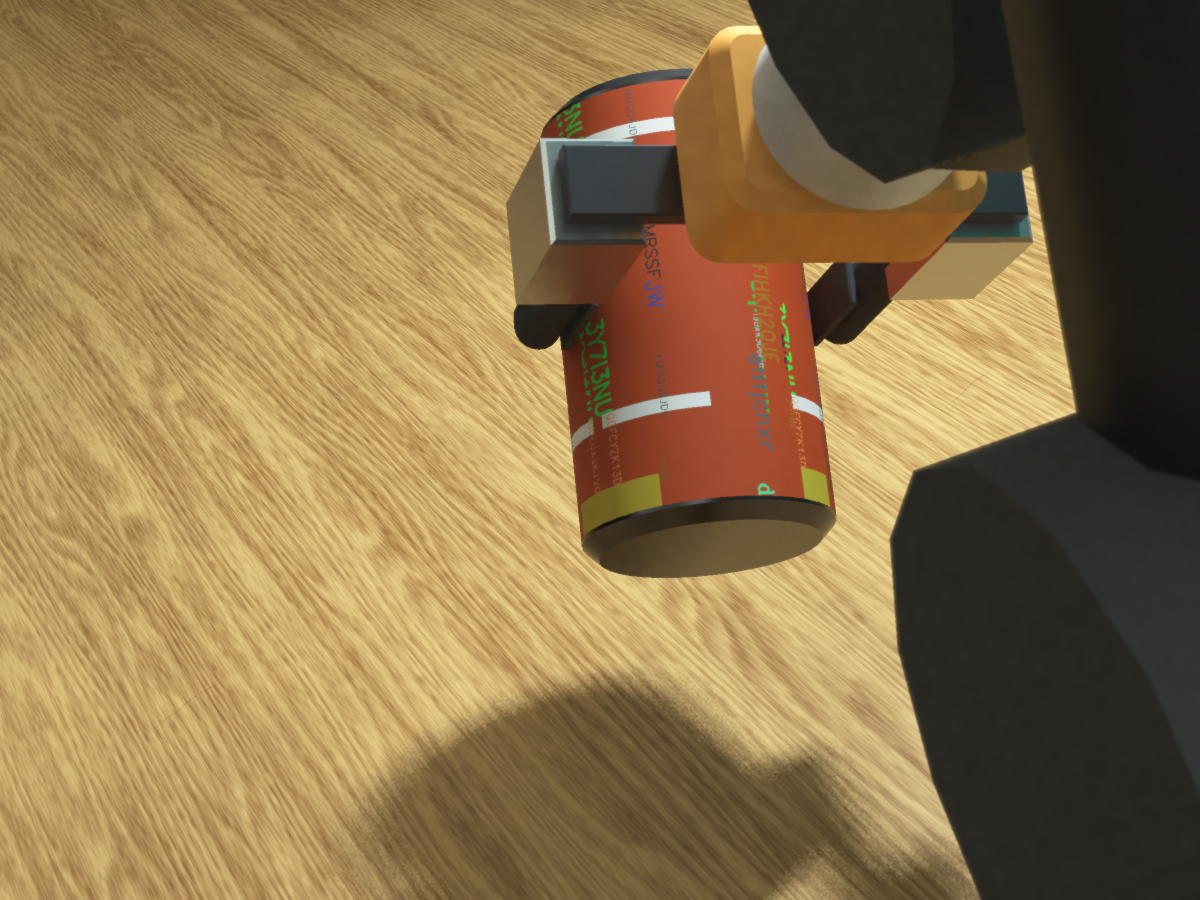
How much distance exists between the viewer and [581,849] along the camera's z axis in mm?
657

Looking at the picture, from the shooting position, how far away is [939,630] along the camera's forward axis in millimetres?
355

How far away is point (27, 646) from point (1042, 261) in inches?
15.63

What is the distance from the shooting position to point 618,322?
623 millimetres

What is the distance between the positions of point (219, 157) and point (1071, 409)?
1.882 ft

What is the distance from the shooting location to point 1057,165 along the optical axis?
30.5cm

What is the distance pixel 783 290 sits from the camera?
0.63 meters

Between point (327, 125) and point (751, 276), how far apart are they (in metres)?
0.67

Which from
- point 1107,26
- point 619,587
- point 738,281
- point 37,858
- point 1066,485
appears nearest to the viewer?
point 1107,26

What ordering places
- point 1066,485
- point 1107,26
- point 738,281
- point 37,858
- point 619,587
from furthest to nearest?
point 619,587, point 37,858, point 738,281, point 1066,485, point 1107,26

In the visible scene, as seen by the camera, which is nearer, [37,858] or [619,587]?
[37,858]

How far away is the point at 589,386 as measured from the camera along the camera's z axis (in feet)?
2.06

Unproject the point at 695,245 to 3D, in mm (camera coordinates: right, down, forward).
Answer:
(21, -45, 544)

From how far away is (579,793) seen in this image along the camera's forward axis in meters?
0.68

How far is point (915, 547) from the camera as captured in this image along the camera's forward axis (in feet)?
1.16

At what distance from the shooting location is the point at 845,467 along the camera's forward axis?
32.13 inches

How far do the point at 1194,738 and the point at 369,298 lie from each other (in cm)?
77.7

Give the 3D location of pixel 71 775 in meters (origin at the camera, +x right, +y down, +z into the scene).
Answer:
(-0.160, 0.098, 0.746)

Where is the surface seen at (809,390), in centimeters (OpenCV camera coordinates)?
(5.4, -1.5, 63.0)

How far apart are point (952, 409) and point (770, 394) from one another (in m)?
0.23

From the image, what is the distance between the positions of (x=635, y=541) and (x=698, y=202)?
11.3 cm

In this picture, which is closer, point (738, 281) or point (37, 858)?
point (738, 281)

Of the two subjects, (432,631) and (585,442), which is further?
(432,631)
